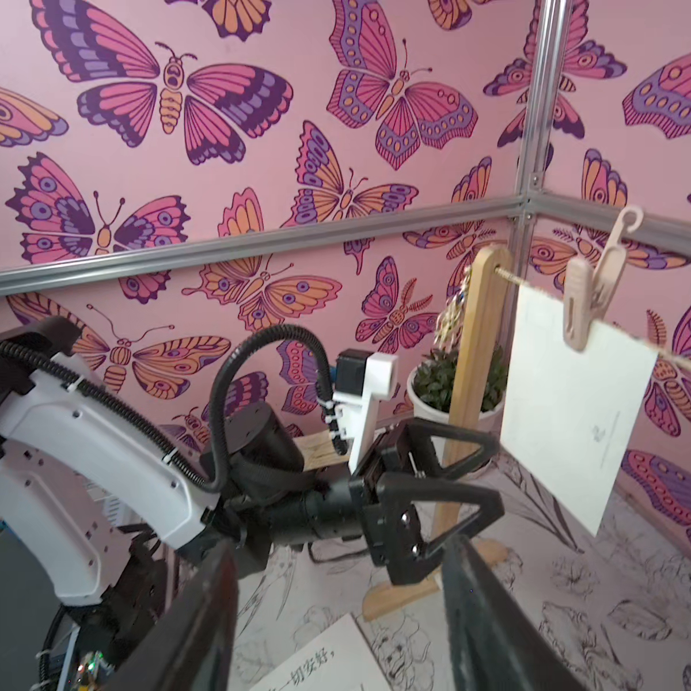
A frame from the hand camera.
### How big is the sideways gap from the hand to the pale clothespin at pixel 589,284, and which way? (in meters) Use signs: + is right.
0.135

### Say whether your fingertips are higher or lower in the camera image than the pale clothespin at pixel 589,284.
lower

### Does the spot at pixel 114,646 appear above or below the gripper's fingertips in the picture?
below

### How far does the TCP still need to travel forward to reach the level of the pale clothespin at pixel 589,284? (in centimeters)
14.2

